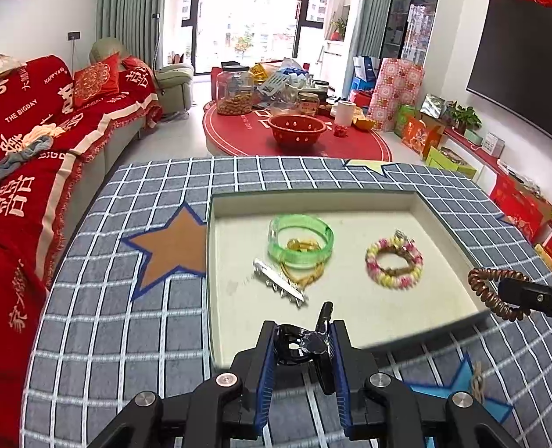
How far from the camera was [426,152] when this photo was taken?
1996 mm

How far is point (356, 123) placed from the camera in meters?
1.020

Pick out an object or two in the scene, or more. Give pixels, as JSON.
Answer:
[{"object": "balcony window", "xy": [253, 16]}, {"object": "red-draped sofa", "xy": [16, 134]}]

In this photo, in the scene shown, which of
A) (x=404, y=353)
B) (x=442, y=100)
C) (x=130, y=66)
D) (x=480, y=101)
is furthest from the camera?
(x=442, y=100)

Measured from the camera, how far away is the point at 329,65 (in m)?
3.690

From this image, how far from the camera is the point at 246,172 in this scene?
43.8cm

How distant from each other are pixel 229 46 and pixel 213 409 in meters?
4.816

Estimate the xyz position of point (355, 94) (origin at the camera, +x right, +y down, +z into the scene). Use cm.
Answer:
(77.1, -135.1, 247.8)

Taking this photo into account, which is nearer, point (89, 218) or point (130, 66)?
point (89, 218)

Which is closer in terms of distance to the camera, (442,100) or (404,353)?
(404,353)

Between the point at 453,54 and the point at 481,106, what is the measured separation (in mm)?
697

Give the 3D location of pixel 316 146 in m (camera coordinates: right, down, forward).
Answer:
(0.126, -0.253, 0.844)

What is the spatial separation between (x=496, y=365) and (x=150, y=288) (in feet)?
1.209

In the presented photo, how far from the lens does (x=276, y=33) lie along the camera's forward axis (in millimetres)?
3711

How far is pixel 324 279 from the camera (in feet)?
0.865

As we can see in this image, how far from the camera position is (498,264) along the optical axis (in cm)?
30.1

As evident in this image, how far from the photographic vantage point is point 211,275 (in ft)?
0.784

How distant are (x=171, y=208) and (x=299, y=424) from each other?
301 mm
